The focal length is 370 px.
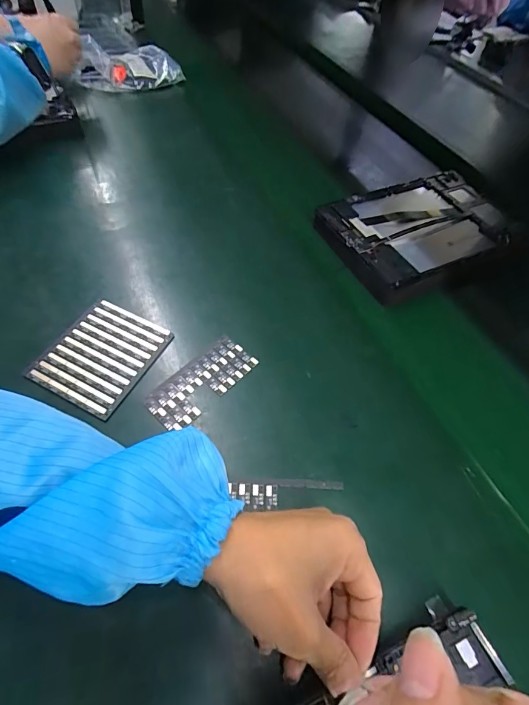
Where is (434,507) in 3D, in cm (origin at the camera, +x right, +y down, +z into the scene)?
(12.6, 11.5, 28.2)

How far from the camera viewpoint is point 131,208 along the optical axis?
45.3 cm

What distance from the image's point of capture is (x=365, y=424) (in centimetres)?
32.2

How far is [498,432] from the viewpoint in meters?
0.340

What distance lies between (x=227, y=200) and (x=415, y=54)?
0.949 m

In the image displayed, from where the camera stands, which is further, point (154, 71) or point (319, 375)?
point (154, 71)

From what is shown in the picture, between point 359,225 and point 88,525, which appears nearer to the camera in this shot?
point 88,525

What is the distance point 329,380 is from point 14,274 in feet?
1.129

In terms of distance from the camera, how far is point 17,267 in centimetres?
38.9

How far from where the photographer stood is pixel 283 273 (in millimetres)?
415

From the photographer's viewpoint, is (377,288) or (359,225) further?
(359,225)

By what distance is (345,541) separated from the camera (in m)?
0.211

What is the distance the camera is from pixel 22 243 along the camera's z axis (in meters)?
0.410

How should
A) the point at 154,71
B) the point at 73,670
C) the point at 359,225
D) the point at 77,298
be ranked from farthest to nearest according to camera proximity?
the point at 154,71 > the point at 359,225 > the point at 77,298 > the point at 73,670

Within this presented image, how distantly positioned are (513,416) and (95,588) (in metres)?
0.359

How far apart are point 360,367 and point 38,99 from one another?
0.551m

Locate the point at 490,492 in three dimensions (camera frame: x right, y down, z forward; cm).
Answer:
(17.3, 10.7, 29.3)

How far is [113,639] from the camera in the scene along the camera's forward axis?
9.11 inches

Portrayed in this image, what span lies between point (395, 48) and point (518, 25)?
16.09 inches

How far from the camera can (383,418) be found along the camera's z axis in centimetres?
32.9

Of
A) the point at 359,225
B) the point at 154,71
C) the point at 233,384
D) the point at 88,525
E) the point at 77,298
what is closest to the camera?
the point at 88,525

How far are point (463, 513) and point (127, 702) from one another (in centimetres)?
24.8

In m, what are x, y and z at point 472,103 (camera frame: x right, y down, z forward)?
(0.604, -0.722, 1.077)
